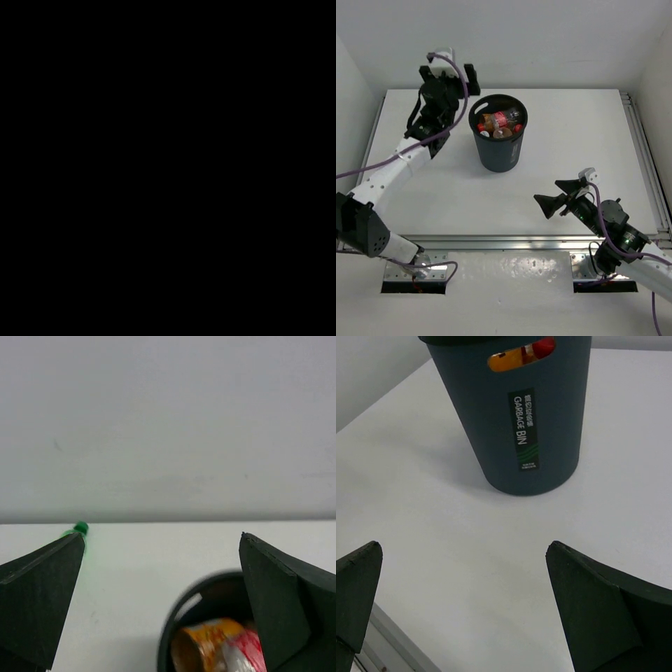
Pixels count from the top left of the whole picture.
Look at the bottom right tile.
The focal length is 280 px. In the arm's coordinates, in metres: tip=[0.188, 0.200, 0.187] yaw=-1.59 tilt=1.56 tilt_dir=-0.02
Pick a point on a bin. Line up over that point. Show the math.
Bin: pixel (519, 420)
Going straight down, the gripper lands at: (520, 642)
Error right in the image ≈ 0.045 m
Error up in the image ≈ 0.186 m
Image right, in the arm's axes = (cos(yaw), sin(yaw)) = (cos(-1.59), sin(-1.59)) = (-0.019, -1.000)
Image up, in the arm's axes = (-sin(yaw), cos(yaw)) = (1.000, -0.019)
Move = error right × image right + error up × image up = 0.045 × (-0.019, -1.000) + 0.186 × (1.000, -0.019) = (0.185, -0.049) m
New position = tip + move = (0.188, 0.200) + (0.185, -0.049) = (0.373, 0.151) m
Length of the move = √(0.185² + (-0.049)²) = 0.191 m
Already lined up (within 0.02 m)? 0.191 ≥ 0.02, so no
